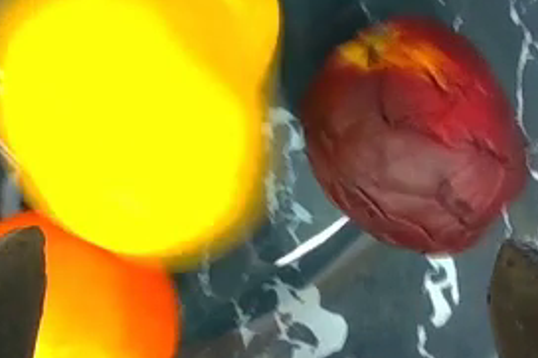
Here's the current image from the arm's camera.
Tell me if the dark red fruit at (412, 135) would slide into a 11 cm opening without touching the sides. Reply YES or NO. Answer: YES
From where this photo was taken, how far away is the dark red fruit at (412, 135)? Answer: 20.9 cm
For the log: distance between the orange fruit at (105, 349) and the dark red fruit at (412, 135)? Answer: 10.2 cm
